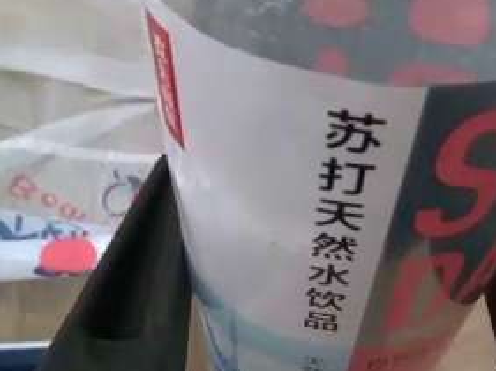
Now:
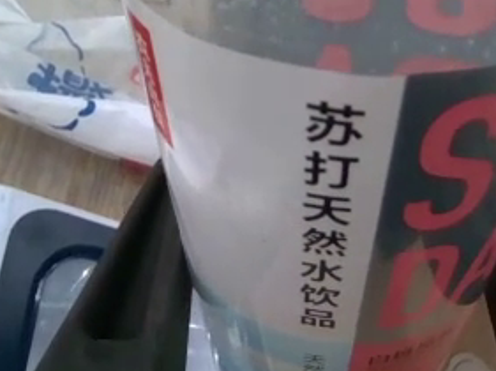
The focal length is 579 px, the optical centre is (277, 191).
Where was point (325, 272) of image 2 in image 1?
on the gripper
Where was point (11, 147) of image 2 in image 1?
out of view
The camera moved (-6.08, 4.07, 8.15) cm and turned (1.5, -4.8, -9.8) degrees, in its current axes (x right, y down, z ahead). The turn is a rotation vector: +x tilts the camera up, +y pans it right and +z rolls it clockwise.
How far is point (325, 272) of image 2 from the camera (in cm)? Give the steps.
In image 1: it moves with the camera, so can't triangulate
Depth by eye ≈ 7.6 cm
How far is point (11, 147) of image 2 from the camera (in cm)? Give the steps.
In image 1: out of view, so can't triangulate
Depth by eye ≈ 23.7 cm
